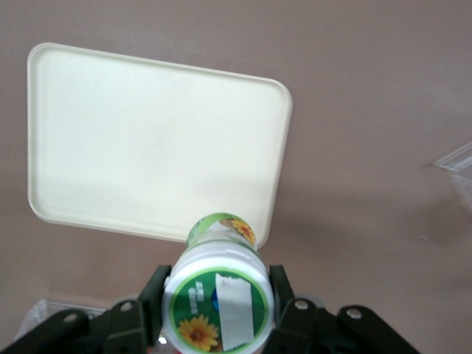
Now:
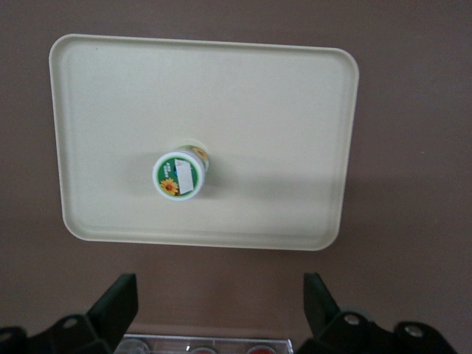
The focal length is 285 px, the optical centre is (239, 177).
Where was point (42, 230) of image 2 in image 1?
[9, 206]
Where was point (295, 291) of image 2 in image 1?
hidden
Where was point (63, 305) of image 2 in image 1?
[22, 274]
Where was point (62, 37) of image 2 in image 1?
[40, 44]
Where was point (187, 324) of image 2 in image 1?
hidden
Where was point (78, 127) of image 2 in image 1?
[49, 122]
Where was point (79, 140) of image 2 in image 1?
[48, 133]
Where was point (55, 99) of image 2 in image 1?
[31, 96]
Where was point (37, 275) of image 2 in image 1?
[2, 245]
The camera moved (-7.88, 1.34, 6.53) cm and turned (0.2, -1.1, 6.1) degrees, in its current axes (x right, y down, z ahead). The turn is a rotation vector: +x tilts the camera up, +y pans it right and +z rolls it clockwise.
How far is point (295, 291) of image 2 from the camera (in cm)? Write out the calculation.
Same point in image 1: hidden, so can't triangulate
Estimated depth ≈ 42.9 cm
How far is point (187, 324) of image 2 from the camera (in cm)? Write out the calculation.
Same point in image 1: hidden, so can't triangulate
Estimated depth ≈ 43.9 cm
